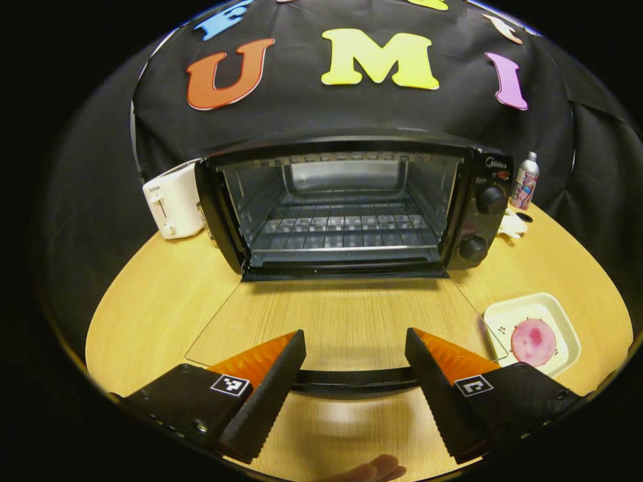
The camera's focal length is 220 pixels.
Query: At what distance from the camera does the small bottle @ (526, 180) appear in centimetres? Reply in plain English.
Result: The small bottle @ (526, 180) appears at a camera distance of 31.5 cm.
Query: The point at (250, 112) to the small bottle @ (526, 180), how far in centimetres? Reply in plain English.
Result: A straight line from the point at (250, 112) to the small bottle @ (526, 180) would be 74.8 cm long.
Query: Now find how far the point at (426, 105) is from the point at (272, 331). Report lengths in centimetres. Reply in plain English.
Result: The vector from the point at (272, 331) to the point at (426, 105) has a length of 64.7 cm.
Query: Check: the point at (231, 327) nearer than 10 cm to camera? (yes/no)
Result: no
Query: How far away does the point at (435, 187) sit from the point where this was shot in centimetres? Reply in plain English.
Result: Seen from the camera, the point at (435, 187) lies at a depth of 23.5 cm.
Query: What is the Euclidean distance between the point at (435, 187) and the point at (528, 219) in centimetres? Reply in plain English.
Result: Straight-line distance, the point at (435, 187) to the point at (528, 219): 36.2 cm.
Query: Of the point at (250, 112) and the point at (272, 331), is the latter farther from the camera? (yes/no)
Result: no
